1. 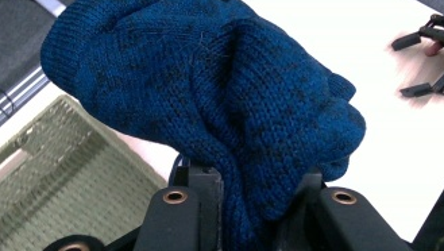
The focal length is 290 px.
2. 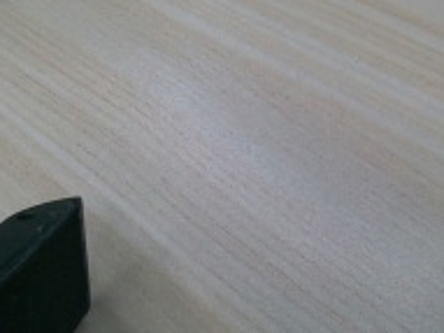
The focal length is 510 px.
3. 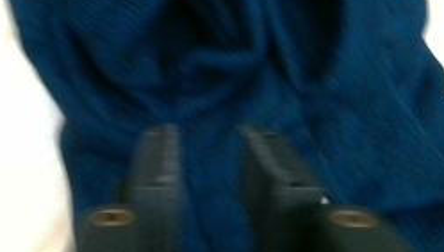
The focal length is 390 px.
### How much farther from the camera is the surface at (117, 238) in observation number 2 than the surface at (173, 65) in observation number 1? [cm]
2.9 cm.

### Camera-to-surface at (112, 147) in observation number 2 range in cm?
12.3 cm.

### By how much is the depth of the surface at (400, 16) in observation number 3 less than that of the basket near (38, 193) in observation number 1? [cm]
21.7 cm.

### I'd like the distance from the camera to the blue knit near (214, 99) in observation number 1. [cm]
8.3 cm.

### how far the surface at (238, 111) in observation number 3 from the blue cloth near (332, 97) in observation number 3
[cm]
4.7 cm.

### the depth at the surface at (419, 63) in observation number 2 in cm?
13.0 cm.

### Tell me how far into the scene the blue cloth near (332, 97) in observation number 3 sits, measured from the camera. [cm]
19.6 cm.

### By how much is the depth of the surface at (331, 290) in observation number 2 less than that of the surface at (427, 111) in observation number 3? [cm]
10.6 cm.

